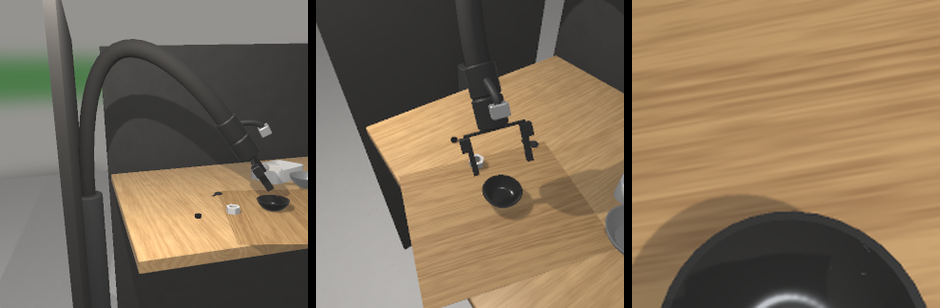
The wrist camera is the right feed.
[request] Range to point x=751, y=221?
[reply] 18.7 centimetres
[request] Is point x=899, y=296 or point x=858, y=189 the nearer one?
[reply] Point x=899, y=296
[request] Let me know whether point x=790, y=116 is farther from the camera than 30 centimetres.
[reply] Nope
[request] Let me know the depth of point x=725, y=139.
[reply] 23.1 centimetres
